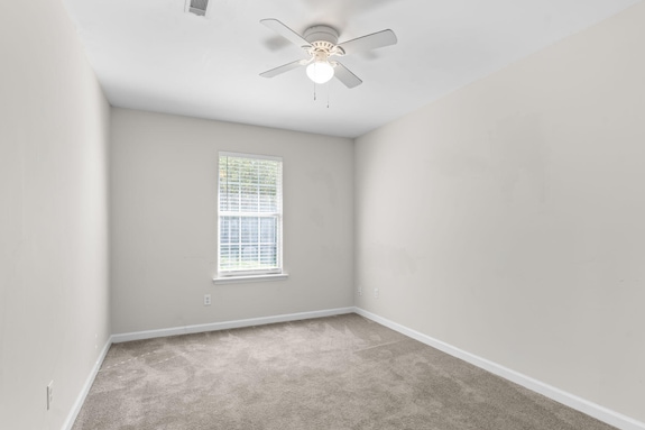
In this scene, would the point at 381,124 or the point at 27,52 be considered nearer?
the point at 27,52

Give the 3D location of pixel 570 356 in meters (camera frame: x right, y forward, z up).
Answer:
(1.74, 2.43, -0.99)

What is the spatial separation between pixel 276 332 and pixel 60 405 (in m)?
2.37

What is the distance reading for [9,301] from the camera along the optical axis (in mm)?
1405

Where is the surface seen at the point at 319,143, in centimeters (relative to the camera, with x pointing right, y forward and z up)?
(-4, 500, 101)

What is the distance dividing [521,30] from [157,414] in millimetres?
3603

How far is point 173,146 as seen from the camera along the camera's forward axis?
4180mm

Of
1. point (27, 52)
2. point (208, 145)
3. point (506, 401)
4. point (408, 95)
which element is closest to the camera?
point (27, 52)

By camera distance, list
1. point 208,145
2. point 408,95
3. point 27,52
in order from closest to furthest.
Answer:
1. point 27,52
2. point 408,95
3. point 208,145

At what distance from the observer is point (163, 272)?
13.4 feet

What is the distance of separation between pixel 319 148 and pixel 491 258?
9.18 feet

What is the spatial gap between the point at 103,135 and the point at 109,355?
215cm

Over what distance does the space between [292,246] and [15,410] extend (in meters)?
3.47

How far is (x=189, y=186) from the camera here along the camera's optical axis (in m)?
4.25

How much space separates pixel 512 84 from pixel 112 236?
4183 mm

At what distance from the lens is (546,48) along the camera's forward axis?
2625mm

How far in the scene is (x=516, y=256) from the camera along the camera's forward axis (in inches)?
111

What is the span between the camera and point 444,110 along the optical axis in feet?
11.8

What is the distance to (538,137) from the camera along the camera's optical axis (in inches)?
106

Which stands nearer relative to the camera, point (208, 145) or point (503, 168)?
point (503, 168)

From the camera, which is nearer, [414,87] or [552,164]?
[552,164]

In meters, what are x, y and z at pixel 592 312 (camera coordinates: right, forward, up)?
(1.81, 2.32, -0.65)

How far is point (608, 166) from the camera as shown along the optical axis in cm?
227
